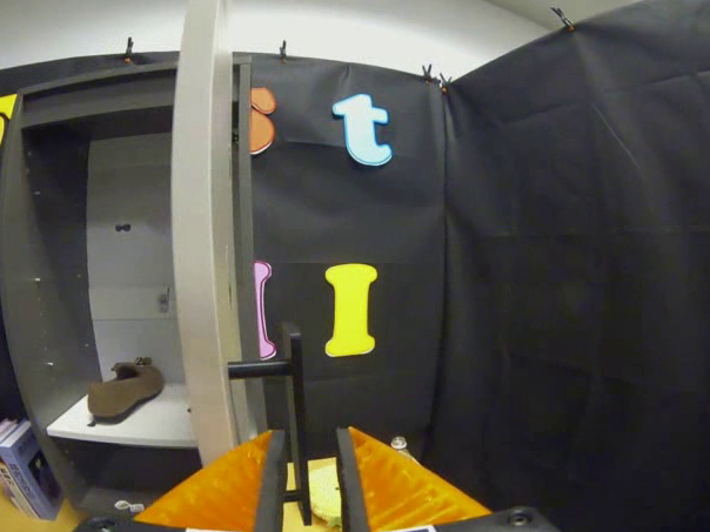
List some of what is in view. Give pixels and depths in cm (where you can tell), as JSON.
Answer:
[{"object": "brown shoe", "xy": [124, 389], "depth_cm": 50.7}, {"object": "shoe cabinet", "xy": [46, 277], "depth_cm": 48.3}, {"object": "cabinet door", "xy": [203, 183]}]

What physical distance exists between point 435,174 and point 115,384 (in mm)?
1223

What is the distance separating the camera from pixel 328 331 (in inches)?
47.25

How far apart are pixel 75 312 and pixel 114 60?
2.957 feet

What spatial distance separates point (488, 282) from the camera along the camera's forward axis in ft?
3.854

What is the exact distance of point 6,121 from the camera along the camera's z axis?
2.092ft

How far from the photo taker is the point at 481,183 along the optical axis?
119.4 cm

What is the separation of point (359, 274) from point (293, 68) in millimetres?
814

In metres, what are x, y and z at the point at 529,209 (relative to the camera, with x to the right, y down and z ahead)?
(0.496, -0.181, 1.003)

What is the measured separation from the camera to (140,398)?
54.7 cm

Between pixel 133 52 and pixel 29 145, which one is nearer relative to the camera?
pixel 29 145

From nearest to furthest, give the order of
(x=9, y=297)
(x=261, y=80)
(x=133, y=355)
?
1. (x=9, y=297)
2. (x=133, y=355)
3. (x=261, y=80)

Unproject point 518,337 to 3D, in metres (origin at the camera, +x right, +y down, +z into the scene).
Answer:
(0.485, 0.237, 1.045)

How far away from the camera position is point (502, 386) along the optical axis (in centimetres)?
109.0

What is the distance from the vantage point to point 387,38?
137.7 cm

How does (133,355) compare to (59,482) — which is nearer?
(59,482)

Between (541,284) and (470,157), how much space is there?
1.821 feet

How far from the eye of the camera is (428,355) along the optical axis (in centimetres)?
135.7
